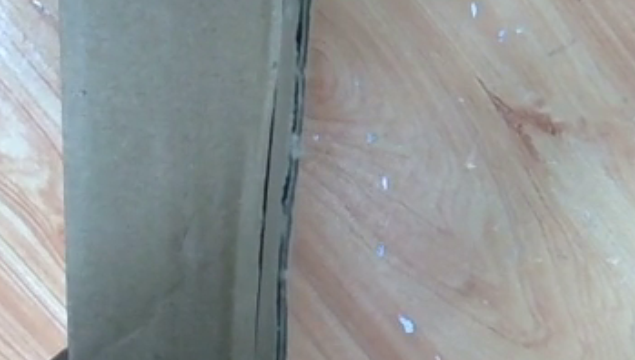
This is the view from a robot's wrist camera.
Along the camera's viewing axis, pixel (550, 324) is 26 centimetres out.
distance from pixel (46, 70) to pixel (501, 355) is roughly 17 centimetres
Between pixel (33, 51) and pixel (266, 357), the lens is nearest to pixel (266, 357).
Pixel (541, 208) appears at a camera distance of 25 centimetres.
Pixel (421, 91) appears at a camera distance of 24 centimetres.
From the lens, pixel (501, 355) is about 26 centimetres away.
